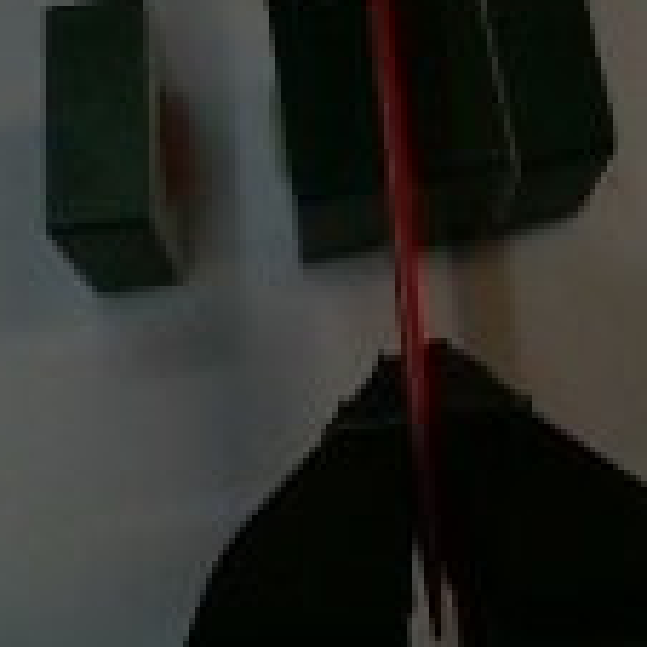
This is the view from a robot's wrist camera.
**what depth is the surface at column 231, row 397 at
1: 39 cm 2: 72 cm 3: 21 cm 4: 134 cm**
3

**what is distance of the surface at column 541, row 541 to the camera
1: 17 cm 2: 9 cm 3: 4 cm 4: 2 cm**
2

**Please tell me the depth of the surface at column 569, row 380 as seen from the camera.
1: 31 cm 2: 21 cm 3: 14 cm 4: 47 cm**
2

